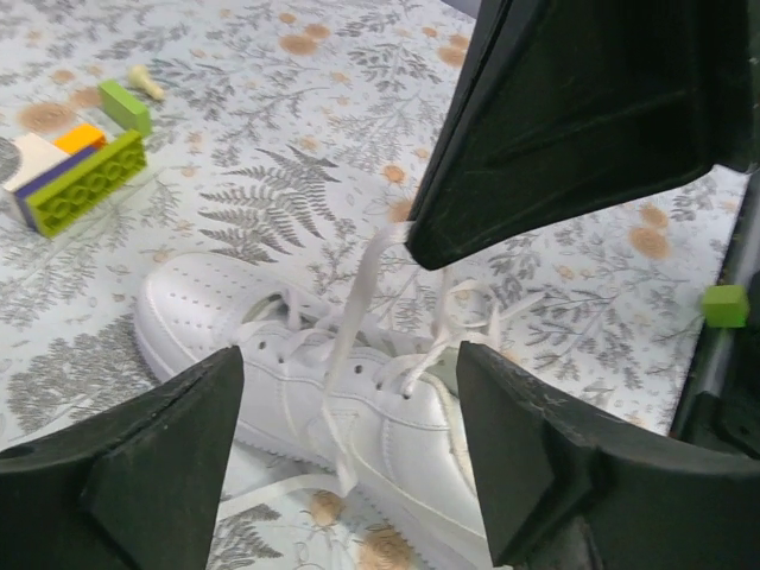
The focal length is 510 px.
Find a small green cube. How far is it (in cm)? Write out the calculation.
Pixel: (726, 297)
Opposite edges: (725, 285), (725, 327)
Size in pixels = 327 - 285 = 42 px
True size ~ 3.4 cm
Depth = focal length * true size / size in pixels = 510 * 3.4 / 42 = 41.3 cm
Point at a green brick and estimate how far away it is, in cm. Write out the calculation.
Pixel: (125, 109)
Opposite edges: (97, 86), (151, 131)
Size in pixels = sqrt((151 - 97)**2 + (131 - 86)**2) = 70 px
True size ~ 5.6 cm
Depth = focal length * true size / size in pixels = 510 * 5.6 / 70 = 40.8 cm
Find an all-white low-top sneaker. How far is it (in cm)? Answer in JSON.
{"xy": [348, 397], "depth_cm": 22.4}
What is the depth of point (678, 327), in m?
0.408
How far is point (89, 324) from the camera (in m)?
0.316
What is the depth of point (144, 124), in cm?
41.4
